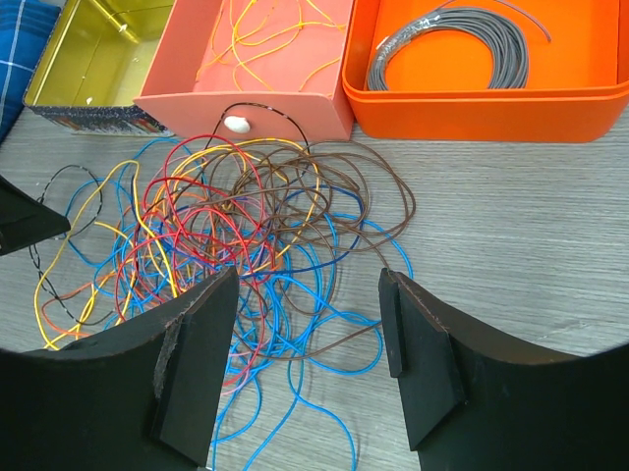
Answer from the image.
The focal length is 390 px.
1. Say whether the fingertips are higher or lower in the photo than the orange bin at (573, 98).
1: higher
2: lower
2
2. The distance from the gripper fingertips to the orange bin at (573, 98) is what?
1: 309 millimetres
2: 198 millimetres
2
